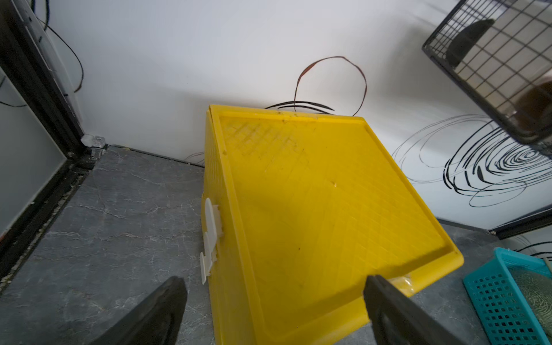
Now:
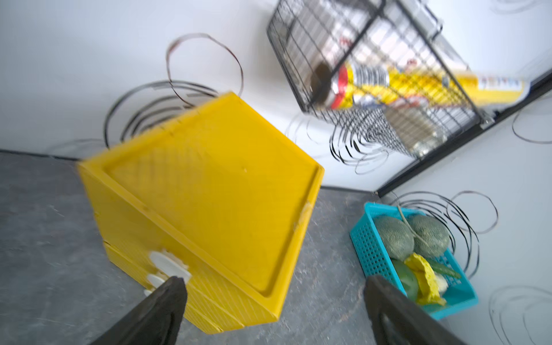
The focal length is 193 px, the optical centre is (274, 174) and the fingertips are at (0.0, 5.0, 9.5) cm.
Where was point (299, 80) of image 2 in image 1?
[503, 101]
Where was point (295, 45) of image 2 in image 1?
[491, 58]
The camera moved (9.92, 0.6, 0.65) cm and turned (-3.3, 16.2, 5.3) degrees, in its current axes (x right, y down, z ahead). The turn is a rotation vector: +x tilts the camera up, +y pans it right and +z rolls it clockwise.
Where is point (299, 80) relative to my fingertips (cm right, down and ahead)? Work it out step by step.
Match in image 1: (503, 101)
Lens distortion: small
Corrected for the turn = (503, 101) rotated by (3.3, -16.2, -5.3) degrees = (400, 92)
Disparity in x = 400 - 299 = 101 px
Pixels from centre = 400 - 274 = 126 px
Depth = (focal length × move right - pixels from centre × move ahead) / disparity = (193 × 9.92 - 126 × 0.65) / 101 = (1914.56 - 81.9) / 101 = 1832.66 / 101 = 18.1 cm
Right of the camera ≈ 2.4 cm
Down from the camera ≈ -8.3 cm
From the fingertips = (right, down, depth) - fingertips = (2.4, -8.3, 18.1) - (0.0, 5.0, 9.5) = (2.4, -13.3, 8.6) cm
Is that point where the fingertips would close? no
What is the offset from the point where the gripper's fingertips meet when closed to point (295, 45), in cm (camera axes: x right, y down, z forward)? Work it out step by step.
Match in image 1: (491, 58)
Lens distortion: small
Corrected for the turn = (491, 58) rotated by (3.3, -16.2, -5.3) degrees = (391, 56)
Disparity in x = 391 - 295 = 96 px
Pixels from centre = 391 - 274 = 117 px
Depth = (focal length × move right - pixels from centre × move ahead) / disparity = (193 × 9.92 - 117 × 0.65) / 96 = (1914.56 - 76.05) / 96 = 1838.51 / 96 = 19.2 cm
Right of the camera ≈ 2.1 cm
Down from the camera ≈ -12.1 cm
From the fingertips = (right, down, depth) - fingertips = (2.1, -12.1, 19.2) - (0.0, 5.0, 9.5) = (2.1, -17.1, 9.7) cm
Is that point where the fingertips would close? no
